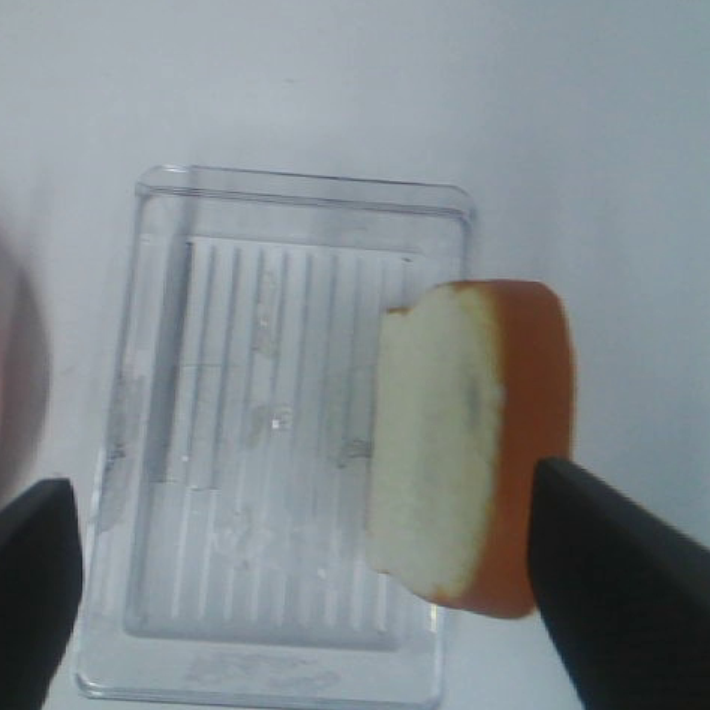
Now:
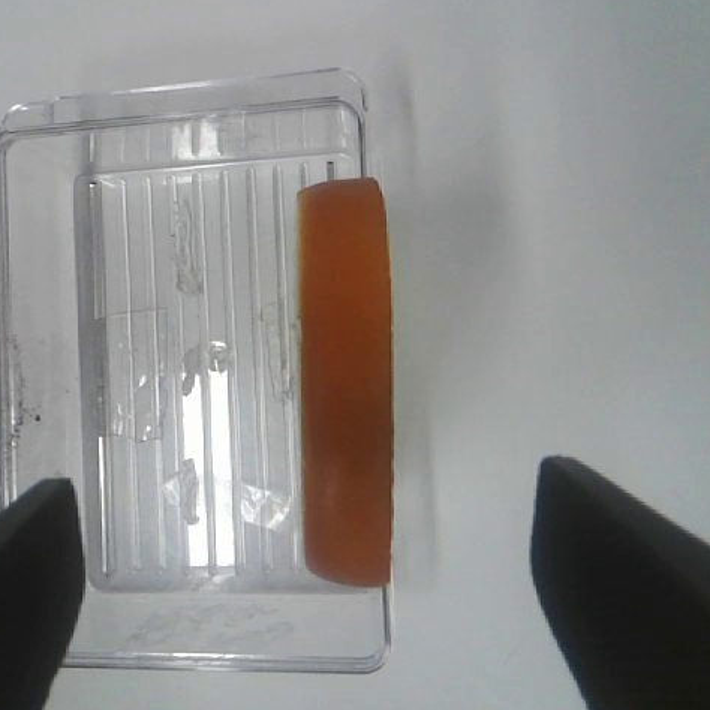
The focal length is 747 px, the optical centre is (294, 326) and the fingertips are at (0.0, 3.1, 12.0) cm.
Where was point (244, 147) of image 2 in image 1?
[342, 236]
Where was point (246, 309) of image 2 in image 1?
[316, 377]
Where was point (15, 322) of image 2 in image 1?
[126, 360]
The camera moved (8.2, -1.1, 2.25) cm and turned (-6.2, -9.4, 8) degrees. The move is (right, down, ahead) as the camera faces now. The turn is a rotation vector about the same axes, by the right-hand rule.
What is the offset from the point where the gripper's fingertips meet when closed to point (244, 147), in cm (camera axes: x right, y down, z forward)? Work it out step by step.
In image 1: (342, 236)
Lens distortion: small
With the camera's turn undone = (342, 236) rotated by (6.2, 9.4, -8) degrees = (450, 135)
Shift in x = 450 − 244 = 206 px
Pixels from centre = 450 − 294 = 156 px
Depth = (focal length × move right − pixels from centre × move ahead) / shift = (747 × 8.2 − 156 × 2.25) / 206 = (6125.4 − 351) / 206 = 5774.4 / 206 = 28.0 cm
Right of the camera = (x − centre x) × depth / focal length = (244 − 294) × 28.0 / 747 = -1.9 cm
Down from the camera = (y − centre y) × depth / focal length = (147 − 326) × 28.0 / 747 = -6.7 cm
Offset = (right, down, depth) − fingertips = (-1.9, -6.7, 28.0) − (0.0, 3.1, 12.0) = (-1.9, -9.8, 16.0) cm
Between the fingers? no
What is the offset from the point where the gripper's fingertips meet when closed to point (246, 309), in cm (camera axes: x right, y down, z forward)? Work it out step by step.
In image 1: (316, 377)
Lens distortion: small
With the camera's turn undone = (316, 377) rotated by (6.2, 9.4, -8) degrees = (441, 284)
Shift in x = 441 − 246 = 195 px
Pixels from centre = 441 − 294 = 147 px
Depth = (focal length × move right − pixels from centre × move ahead) / shift = (747 × 8.2 − 147 × 2.25) / 195 = (6125.4 − 330.75) / 195 = 5794.65 / 195 = 29.7 cm
Right of the camera = (x − centre x) × depth / focal length = (246 − 294) × 29.7 / 747 = -1.9 cm
Down from the camera = (y − centre y) × depth / focal length = (309 − 326) × 29.7 / 747 = -0.7 cm
Offset = (right, down, depth) − fingertips = (-1.9, -0.7, 29.7) − (0.0, 3.1, 12.0) = (-1.9, -3.8, 17.7) cm
Between the fingers? no
